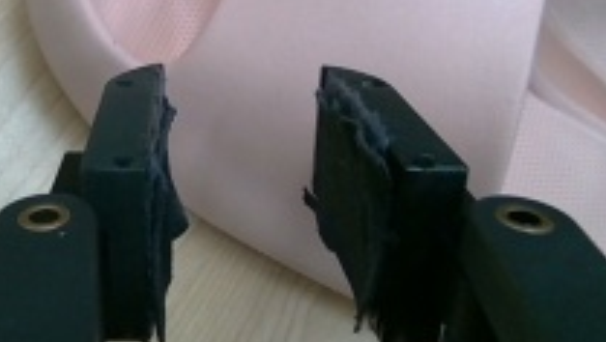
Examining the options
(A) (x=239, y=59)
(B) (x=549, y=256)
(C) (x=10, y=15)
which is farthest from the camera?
(C) (x=10, y=15)

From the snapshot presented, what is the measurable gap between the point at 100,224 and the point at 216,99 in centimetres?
8.5

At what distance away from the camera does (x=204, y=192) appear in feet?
0.559

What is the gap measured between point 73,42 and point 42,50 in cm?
1.5

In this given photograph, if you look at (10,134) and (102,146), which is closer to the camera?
(102,146)

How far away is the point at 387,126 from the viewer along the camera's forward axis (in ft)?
0.289

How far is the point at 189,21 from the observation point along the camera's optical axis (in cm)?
18.0

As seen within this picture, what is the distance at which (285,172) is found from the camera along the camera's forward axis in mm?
161

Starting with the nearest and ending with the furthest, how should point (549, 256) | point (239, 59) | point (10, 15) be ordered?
point (549, 256) → point (239, 59) → point (10, 15)

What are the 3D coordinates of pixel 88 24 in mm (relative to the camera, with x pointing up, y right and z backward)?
(37, -54, -150)

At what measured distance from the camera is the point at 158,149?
8.2 centimetres

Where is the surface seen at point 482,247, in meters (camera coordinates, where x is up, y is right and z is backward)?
(-0.008, 0.019, -0.075)

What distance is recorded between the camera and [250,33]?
15.4 centimetres

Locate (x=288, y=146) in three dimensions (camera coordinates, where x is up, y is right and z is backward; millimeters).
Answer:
(6, -4, -158)

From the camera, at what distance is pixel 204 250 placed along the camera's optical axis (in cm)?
18.2

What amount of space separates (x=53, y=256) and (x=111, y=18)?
0.389ft

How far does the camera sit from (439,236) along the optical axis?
0.274ft

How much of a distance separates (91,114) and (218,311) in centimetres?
6.6

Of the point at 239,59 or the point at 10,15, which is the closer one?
the point at 239,59

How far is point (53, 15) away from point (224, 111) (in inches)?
2.04

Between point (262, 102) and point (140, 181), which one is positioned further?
point (262, 102)

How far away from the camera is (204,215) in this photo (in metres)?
0.179
